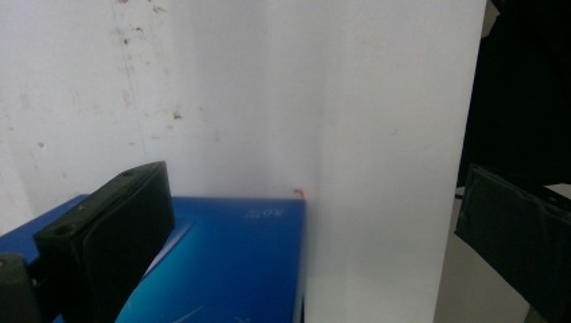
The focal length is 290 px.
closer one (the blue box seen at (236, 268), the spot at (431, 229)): The blue box seen at (236, 268)
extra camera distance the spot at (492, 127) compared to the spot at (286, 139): 73 mm
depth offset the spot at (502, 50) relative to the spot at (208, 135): 48 mm
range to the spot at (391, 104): 249 mm
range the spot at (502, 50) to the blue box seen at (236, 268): 361 mm
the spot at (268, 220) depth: 256 mm
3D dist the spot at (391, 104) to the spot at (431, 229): 132 mm
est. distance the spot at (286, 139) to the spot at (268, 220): 74 mm
